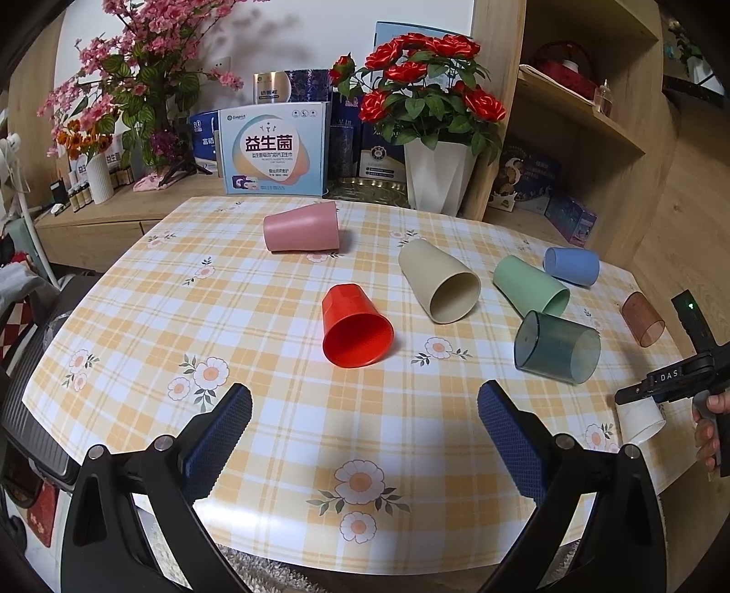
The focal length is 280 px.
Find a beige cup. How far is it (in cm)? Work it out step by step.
Position in the image: (447, 301)
Edge pixels: (417, 298), (456, 259)
Apparent size = √((456 - 417)² + (298 - 259)²) = 55 px
Real size ≈ 6.4 cm
Depth = focal length · real size / apparent size = 280 · 6.4 / 55 = 32.6 cm
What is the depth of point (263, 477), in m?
0.179
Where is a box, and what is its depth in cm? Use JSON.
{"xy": [272, 147], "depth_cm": 56.5}
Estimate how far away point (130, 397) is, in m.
0.201
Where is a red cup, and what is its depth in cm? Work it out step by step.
Position in the image: (358, 336)
Edge pixels: (357, 285), (358, 367)
Apparent size = √((358 - 357)² + (367 - 285)²) = 82 px
Real size ≈ 8.2 cm
Depth = focal length · real size / apparent size = 280 · 8.2 / 82 = 28.0 cm
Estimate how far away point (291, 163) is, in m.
0.593
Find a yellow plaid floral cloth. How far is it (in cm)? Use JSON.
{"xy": [376, 468], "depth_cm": 19.7}
